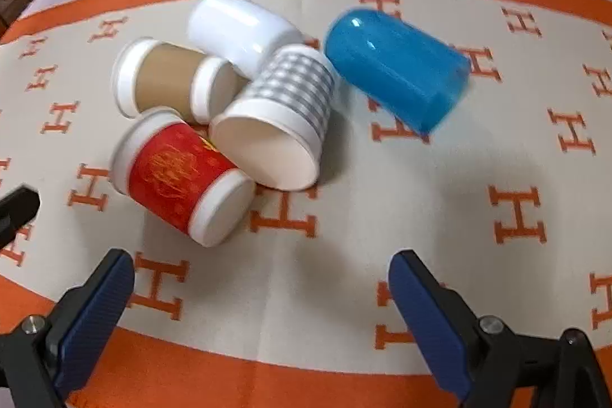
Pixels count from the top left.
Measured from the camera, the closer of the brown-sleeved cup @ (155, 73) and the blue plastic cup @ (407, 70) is the blue plastic cup.
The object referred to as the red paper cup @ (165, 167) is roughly 0.09 m long.
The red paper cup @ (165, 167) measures 0.06 m across.
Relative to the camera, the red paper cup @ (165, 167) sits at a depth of 0.20 m.
